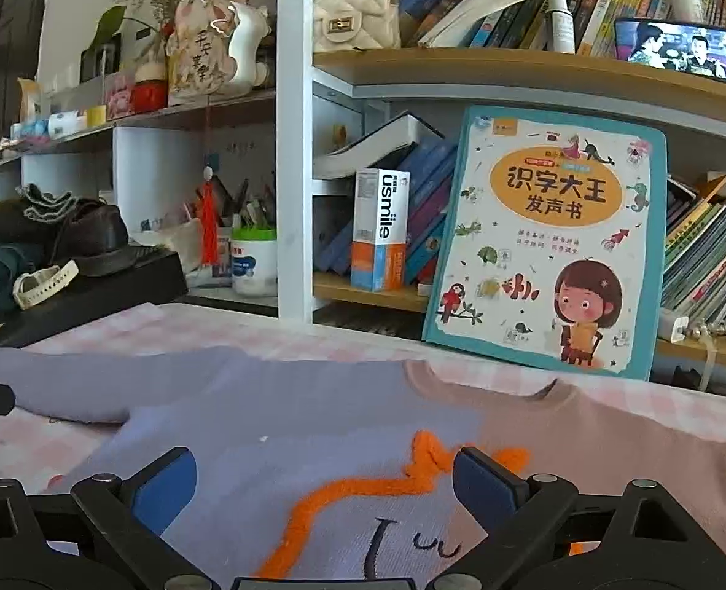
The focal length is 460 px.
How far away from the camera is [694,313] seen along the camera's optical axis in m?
0.45

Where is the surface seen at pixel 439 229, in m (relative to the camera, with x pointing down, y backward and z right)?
(-0.081, -0.560, 0.095)

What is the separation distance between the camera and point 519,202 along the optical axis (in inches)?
18.34

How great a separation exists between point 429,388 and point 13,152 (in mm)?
1134

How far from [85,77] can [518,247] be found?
47.16 inches

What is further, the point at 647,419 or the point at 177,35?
the point at 177,35

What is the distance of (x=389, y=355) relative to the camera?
0.45 meters

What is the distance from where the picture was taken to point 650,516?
0.232ft

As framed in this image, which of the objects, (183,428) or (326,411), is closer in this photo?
(183,428)

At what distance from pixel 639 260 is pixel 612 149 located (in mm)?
125

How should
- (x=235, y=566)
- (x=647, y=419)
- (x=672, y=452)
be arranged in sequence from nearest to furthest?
(x=235, y=566) → (x=672, y=452) → (x=647, y=419)

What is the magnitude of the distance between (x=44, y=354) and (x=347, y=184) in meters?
0.42

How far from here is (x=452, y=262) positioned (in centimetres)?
48.5

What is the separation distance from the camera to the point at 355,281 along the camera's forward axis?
1.827 feet

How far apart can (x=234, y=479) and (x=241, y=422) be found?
0.06 m

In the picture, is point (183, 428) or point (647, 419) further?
point (647, 419)

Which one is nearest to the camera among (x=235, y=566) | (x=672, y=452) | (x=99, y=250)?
(x=235, y=566)

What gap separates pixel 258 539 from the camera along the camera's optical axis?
0.18m

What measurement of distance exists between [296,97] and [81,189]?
2.714 feet

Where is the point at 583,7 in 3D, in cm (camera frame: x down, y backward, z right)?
(-35.9, -43.5, 27.6)

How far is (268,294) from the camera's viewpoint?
0.65 meters

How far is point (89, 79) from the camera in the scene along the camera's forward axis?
3.231 feet

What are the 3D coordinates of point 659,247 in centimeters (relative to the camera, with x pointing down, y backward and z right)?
(-5.5, -39.6, 30.3)
